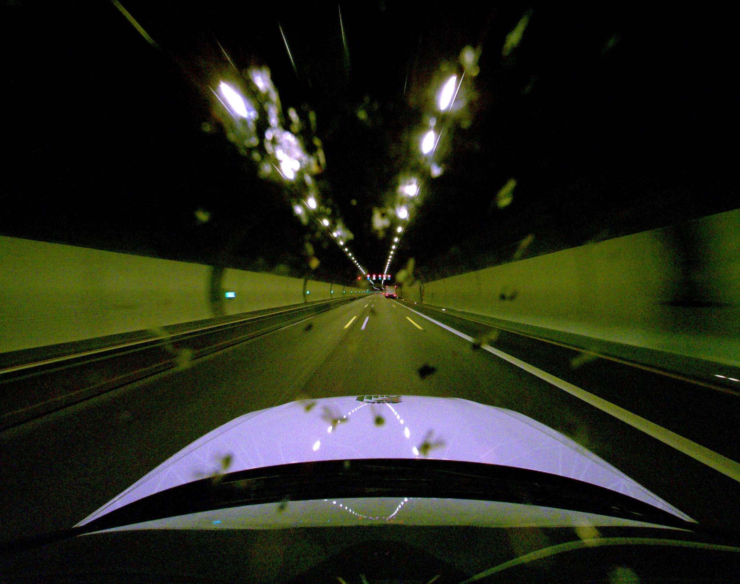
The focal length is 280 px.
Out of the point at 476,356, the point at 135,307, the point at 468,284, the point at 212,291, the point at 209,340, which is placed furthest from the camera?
the point at 468,284

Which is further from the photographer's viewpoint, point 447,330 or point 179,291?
point 179,291

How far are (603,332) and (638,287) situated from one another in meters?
1.66

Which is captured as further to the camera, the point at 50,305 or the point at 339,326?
the point at 339,326

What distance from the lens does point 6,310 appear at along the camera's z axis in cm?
725

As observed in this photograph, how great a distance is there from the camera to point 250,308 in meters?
20.7

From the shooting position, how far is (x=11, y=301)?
24.2ft

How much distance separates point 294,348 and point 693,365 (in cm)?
862

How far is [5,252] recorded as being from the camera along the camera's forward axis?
7.21 meters

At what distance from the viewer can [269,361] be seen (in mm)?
6237

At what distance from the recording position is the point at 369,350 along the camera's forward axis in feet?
23.7

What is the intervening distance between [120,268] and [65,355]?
4464 mm

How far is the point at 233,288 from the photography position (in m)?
18.7

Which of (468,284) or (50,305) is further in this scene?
(468,284)

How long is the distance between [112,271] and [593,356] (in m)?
15.3

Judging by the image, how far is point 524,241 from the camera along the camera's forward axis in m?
12.3

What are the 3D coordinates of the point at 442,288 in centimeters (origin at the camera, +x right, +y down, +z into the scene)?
(748, -19, 3066)

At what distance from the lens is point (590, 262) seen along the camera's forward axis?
911 centimetres

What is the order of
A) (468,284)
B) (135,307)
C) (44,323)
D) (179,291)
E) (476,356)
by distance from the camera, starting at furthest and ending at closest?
(468,284) → (179,291) → (135,307) → (44,323) → (476,356)

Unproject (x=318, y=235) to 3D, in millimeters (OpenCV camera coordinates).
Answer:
(-5522, -5251, 27030)

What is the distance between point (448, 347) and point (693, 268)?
18.2 ft

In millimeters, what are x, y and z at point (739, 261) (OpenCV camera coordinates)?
(7092, -555, 5390)

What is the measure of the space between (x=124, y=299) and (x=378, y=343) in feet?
33.1
